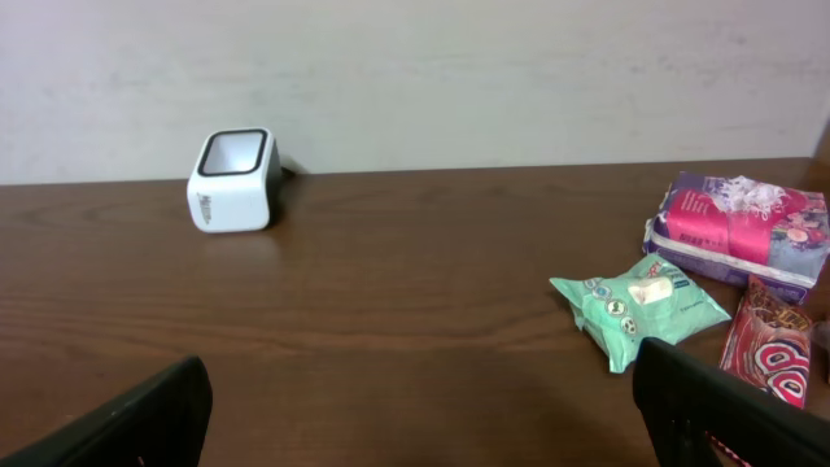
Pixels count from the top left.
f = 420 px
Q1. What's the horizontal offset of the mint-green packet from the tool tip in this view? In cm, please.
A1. I'd say 17.1 cm to the right.

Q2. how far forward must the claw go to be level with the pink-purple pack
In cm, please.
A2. Close to 25.3 cm.

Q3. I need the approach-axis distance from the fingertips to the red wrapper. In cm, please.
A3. About 15.0 cm along the axis.

